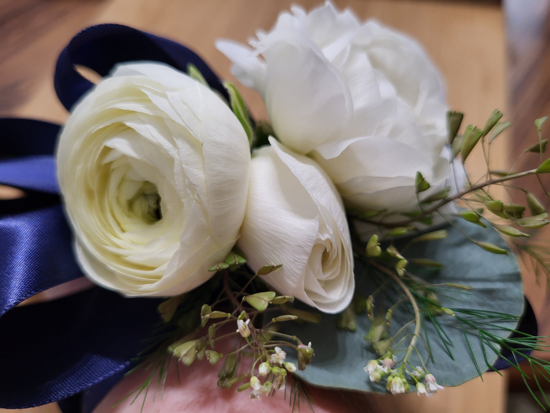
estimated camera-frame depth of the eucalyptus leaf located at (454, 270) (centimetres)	12.6
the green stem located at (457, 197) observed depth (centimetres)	11.1
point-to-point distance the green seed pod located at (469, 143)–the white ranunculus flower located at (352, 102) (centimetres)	2.3
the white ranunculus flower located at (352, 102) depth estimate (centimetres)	10.9
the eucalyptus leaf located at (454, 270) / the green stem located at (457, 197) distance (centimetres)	2.2
